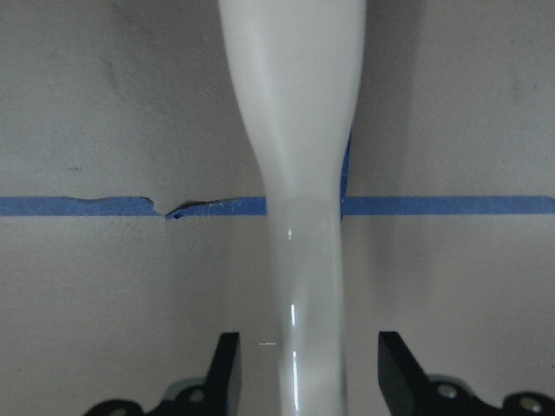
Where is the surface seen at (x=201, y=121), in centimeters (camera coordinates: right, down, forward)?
(-3.4, -3.5, 16.7)

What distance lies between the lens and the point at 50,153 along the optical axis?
171 mm

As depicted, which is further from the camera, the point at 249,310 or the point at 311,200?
the point at 249,310

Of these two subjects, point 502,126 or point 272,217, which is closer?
point 272,217

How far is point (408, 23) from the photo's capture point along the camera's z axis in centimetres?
15.1

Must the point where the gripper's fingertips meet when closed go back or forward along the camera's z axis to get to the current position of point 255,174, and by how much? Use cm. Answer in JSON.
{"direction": "forward", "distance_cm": 2.0}

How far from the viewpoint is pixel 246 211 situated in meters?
0.19

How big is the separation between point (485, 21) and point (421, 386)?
5.25 inches

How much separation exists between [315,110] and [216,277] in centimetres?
12.1

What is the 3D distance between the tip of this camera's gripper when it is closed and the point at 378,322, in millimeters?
79

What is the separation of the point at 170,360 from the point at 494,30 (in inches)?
9.04

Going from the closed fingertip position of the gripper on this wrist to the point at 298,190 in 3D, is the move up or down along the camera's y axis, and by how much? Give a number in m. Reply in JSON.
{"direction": "up", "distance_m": 0.065}

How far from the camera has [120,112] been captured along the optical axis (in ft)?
0.54

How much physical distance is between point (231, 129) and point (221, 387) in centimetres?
10.0

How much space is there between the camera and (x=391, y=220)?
19.4cm

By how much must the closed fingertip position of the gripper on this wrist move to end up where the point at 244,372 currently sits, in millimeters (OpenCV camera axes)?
(-33, 40, 81)

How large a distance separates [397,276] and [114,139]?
152mm

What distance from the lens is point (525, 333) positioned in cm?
23.4

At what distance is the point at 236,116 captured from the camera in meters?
0.17

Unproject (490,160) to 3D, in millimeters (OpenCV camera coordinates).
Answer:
(93, -20, 180)

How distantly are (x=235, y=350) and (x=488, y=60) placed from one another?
0.485 feet

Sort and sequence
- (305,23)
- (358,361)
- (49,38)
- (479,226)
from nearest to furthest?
(305,23), (49,38), (479,226), (358,361)

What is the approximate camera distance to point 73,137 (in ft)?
0.55

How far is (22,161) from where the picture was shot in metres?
0.17

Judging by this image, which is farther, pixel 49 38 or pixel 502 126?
pixel 502 126

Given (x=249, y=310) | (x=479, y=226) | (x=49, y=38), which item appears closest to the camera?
(x=49, y=38)

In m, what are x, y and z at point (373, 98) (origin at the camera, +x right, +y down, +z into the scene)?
(0.037, -0.044, 0.164)
